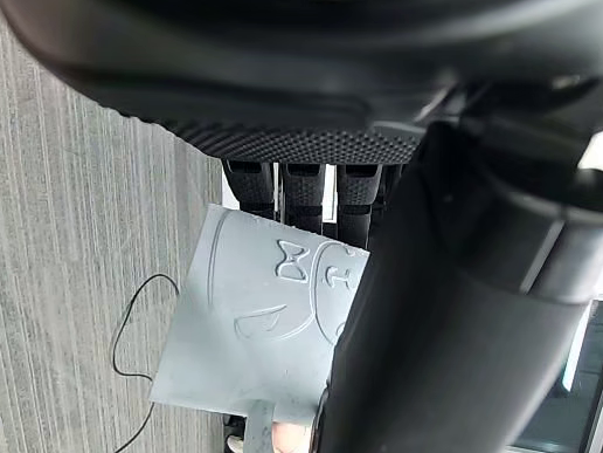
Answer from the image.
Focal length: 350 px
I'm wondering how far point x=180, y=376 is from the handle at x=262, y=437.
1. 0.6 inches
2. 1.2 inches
2.
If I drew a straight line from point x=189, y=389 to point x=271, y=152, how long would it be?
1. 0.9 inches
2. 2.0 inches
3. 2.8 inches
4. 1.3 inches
3.
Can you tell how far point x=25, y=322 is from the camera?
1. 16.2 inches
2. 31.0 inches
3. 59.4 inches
2.
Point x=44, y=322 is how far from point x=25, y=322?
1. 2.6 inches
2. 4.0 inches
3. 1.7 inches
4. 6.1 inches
3.
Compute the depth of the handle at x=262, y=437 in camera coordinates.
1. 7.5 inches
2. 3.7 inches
2.
